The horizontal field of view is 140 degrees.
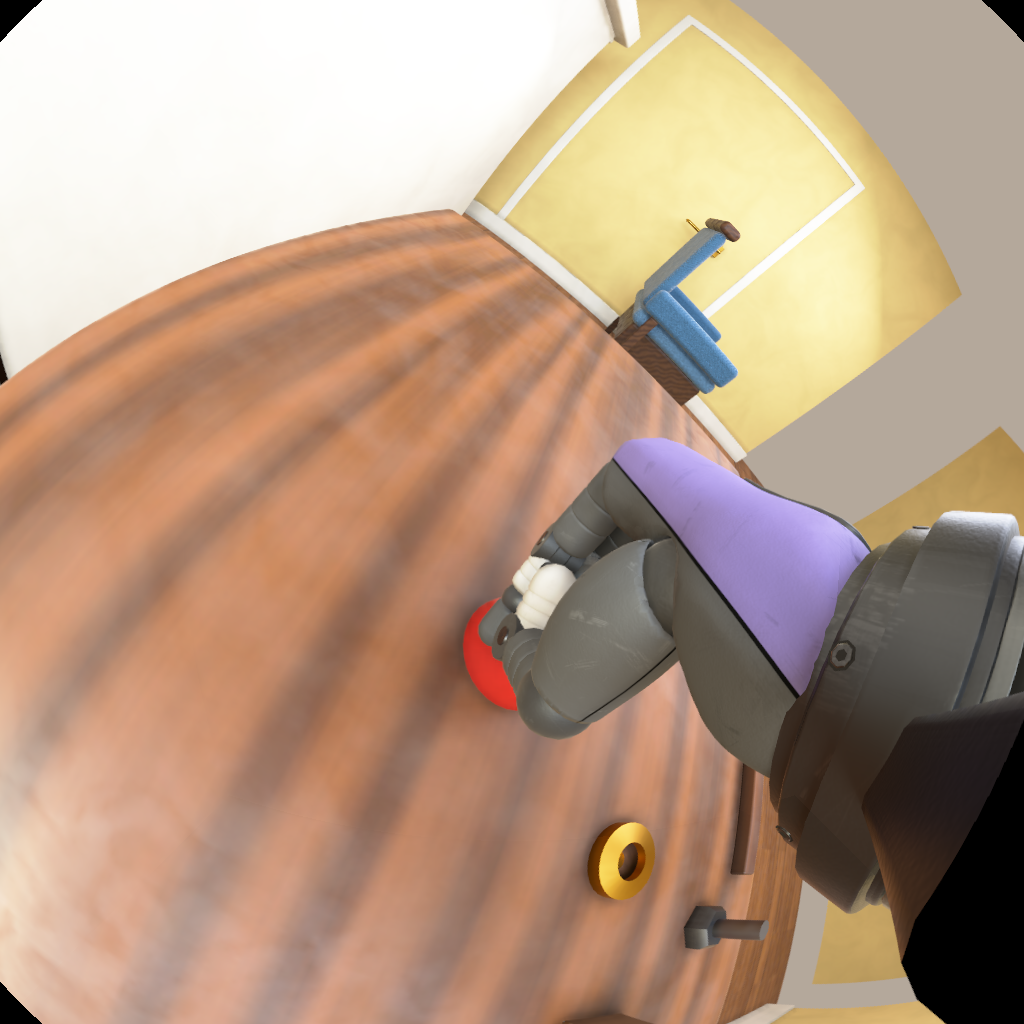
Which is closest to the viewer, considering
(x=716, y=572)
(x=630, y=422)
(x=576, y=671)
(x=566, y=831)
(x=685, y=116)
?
(x=716, y=572)

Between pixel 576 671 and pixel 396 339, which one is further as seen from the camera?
pixel 396 339

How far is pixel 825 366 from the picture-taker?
9.262 ft

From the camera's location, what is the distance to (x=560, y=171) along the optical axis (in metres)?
2.528

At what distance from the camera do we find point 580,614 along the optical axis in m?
0.086

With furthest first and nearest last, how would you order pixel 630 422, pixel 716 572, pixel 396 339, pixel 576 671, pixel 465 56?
pixel 465 56 > pixel 630 422 > pixel 396 339 > pixel 576 671 > pixel 716 572

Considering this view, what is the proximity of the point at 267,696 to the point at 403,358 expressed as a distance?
0.204 metres

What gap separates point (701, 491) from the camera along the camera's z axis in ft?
0.267

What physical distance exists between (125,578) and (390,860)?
0.139 m

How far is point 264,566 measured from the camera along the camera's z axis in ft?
0.460

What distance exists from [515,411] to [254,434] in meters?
0.175

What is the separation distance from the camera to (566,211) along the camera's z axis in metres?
2.753

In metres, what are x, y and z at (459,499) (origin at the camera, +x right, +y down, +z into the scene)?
(-0.027, -0.007, 0.217)

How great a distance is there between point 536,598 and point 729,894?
11.37 inches

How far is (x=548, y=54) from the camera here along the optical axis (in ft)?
3.701

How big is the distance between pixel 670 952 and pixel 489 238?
2.275 ft

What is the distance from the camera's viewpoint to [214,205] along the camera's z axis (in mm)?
687

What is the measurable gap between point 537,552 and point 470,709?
0.076m

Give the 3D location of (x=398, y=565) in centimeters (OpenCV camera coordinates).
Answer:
(-4.9, 2.3, 17.7)

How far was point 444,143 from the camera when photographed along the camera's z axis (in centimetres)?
136.1

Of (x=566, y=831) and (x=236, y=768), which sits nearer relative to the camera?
(x=236, y=768)

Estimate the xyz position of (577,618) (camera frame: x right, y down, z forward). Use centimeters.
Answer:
(1.4, 2.3, 8.6)

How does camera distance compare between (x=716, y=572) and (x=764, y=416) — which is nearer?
(x=716, y=572)
